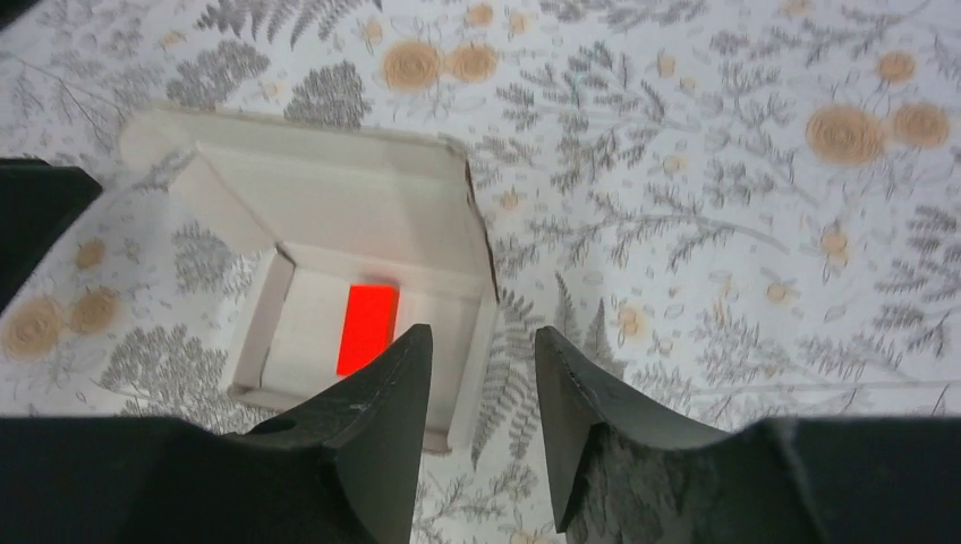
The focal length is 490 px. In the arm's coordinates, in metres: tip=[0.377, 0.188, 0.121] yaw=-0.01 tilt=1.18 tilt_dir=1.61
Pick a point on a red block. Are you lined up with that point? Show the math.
Red block: pixel (365, 339)
Spot straight below the gripper: (511, 376)
Gap right in the picture ≈ -0.075 m
Gap up in the picture ≈ 0.018 m
Picture right, in the arm's axes = (cos(yaw), sin(yaw)) = (cos(-0.01), sin(-0.01)) = (1.000, -0.010)
Picture up, in the arm's axes = (-sin(yaw), cos(yaw)) = (0.010, 1.000)
Move = gap right × picture right + gap up × picture up = -0.075 × (1.000, -0.010) + 0.018 × (0.010, 1.000) = (-0.075, 0.019) m
Target = tip + move = (0.377, 0.188) + (-0.075, 0.019) = (0.302, 0.207) m
Length of the move = √((-0.075)² + 0.019²) = 0.077 m
Lined up (within 0.02 m)? 0.077 ≥ 0.02, so no
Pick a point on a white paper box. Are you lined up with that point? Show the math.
White paper box: pixel (345, 201)
Spot straight below the gripper: (511, 376)
Gap right in the picture ≈ -0.063 m
Gap up in the picture ≈ 0.066 m
Picture right, in the arm's axes = (cos(yaw), sin(yaw)) = (cos(-0.01), sin(-0.01)) = (1.000, -0.010)
Picture up, in the arm's axes = (-sin(yaw), cos(yaw)) = (0.010, 1.000)
Move = gap right × picture right + gap up × picture up = -0.063 × (1.000, -0.010) + 0.066 × (0.010, 1.000) = (-0.062, 0.067) m
Target = tip + move = (0.377, 0.188) + (-0.062, 0.067) = (0.315, 0.255) m
Length of the move = √((-0.062)² + 0.067²) = 0.091 m
Lined up (within 0.02 m)? 0.091 ≥ 0.02, so no
